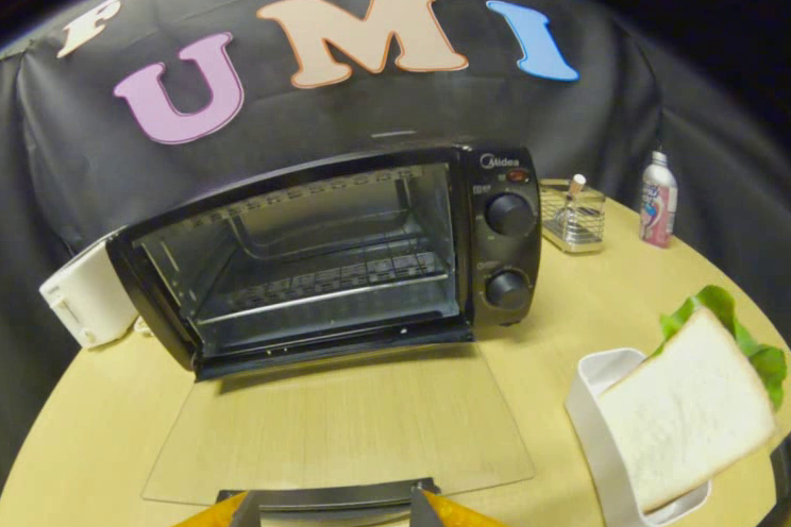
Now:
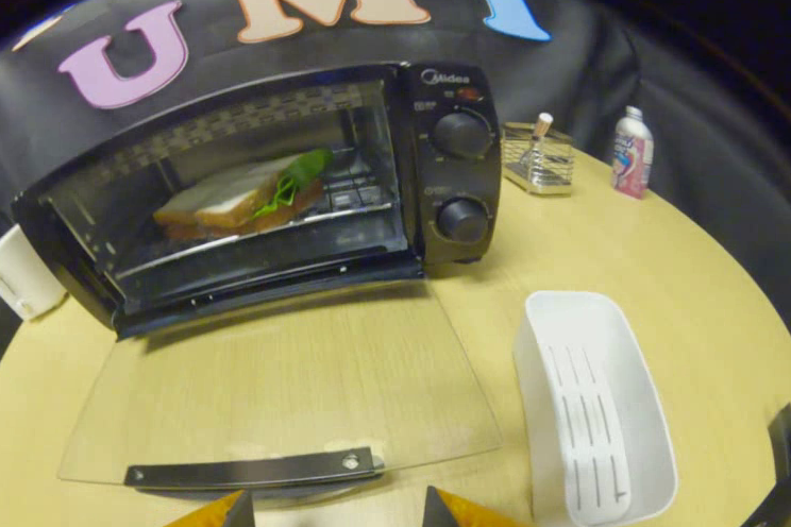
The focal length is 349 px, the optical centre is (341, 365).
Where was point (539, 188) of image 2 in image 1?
[573, 247]
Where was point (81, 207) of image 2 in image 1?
[168, 255]
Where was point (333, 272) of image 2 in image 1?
[394, 333]
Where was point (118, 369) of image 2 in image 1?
[196, 406]
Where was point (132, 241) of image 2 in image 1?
[210, 290]
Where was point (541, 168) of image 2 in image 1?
[575, 227]
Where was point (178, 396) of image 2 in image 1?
[251, 434]
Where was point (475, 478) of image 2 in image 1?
[512, 503]
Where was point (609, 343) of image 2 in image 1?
[628, 395]
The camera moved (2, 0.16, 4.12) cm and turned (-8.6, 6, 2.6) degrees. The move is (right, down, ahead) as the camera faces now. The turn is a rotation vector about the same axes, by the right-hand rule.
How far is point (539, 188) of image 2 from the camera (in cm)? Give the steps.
Match in image 1: (573, 247)
Lens distortion: too large to triangulate
Estimated depth: about 34.0 cm
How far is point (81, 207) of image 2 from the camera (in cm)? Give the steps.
Match in image 1: (168, 255)
Lens distortion: too large to triangulate
Estimated depth: about 18.7 cm
